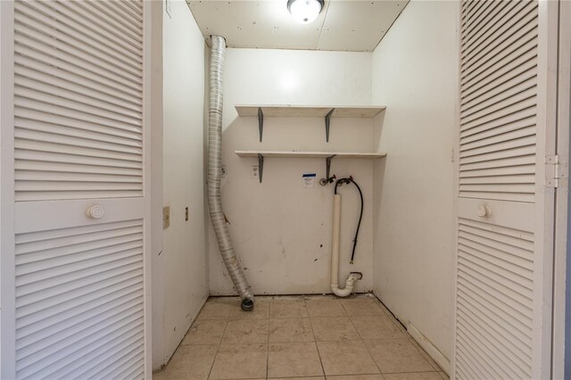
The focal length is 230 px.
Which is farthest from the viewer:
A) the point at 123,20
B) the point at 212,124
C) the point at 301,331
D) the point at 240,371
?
the point at 212,124

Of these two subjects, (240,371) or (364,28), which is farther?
(364,28)

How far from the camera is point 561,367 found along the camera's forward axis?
69 centimetres

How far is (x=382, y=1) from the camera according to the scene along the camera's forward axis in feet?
5.66

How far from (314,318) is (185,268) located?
1121 millimetres

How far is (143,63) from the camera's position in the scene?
3.17 feet

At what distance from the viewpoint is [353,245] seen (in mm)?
2344

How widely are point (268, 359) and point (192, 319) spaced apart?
0.74 m

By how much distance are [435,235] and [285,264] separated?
1.39 m

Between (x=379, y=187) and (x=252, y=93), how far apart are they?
157 centimetres

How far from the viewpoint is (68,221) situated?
2.40ft

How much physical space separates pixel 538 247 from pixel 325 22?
207 centimetres

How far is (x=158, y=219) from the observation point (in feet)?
4.41

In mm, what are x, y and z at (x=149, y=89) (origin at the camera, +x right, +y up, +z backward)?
(-590, 435, -993)

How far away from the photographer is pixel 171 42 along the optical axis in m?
1.51

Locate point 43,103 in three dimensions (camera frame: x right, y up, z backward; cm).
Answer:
(-72, 25, -68)

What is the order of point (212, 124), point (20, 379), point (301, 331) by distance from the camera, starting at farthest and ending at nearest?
point (212, 124) > point (301, 331) > point (20, 379)

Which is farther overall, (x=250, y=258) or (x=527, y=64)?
(x=250, y=258)

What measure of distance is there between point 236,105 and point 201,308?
1.83 metres

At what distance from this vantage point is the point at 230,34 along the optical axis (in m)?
2.09

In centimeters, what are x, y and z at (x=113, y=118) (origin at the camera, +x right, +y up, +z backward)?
(-65, 27, -87)

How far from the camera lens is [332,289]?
2.28 metres
